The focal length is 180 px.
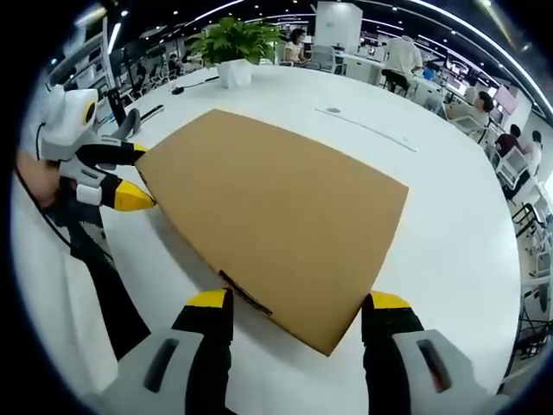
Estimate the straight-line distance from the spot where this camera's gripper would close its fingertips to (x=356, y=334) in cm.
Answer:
9.6

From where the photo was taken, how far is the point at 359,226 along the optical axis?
0.116m

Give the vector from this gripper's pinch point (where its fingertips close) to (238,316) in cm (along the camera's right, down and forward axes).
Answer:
(-6.6, 5.5, 3.5)

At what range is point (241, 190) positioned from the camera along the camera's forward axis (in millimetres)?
133

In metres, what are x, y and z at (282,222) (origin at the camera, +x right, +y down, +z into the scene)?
(-0.005, 0.007, 0.118)

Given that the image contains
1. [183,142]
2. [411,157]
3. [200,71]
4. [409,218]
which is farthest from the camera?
[200,71]

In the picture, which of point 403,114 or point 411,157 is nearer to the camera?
point 411,157

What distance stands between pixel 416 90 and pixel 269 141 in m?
2.983

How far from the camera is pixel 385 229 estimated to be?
11.4 centimetres

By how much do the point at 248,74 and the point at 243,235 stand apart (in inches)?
29.88

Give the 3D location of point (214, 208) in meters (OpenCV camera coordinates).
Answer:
(-0.055, -0.002, 0.124)

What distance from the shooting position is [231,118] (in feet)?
0.664

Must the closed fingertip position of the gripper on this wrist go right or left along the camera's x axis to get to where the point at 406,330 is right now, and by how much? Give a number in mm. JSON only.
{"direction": "right", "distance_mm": 42}

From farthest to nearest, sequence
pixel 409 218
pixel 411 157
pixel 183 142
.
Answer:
pixel 411 157 → pixel 409 218 → pixel 183 142

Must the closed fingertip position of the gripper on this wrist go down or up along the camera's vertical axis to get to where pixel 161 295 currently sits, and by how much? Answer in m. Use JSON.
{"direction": "down", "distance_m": 0.048}

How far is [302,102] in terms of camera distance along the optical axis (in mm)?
476

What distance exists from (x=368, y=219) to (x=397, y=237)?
0.139 meters

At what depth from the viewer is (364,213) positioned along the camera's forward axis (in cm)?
12.2

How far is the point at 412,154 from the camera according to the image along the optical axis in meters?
0.344

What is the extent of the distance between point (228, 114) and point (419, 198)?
1.091ft

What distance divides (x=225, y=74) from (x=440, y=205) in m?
0.812

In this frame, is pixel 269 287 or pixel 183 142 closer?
pixel 269 287

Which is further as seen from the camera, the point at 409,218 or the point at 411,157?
the point at 411,157

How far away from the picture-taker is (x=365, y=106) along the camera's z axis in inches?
19.46

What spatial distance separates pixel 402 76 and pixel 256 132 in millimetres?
2579

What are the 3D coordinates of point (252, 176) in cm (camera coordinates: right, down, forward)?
(-3.0, -2.7, 14.1)

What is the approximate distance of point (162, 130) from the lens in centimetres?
40.8
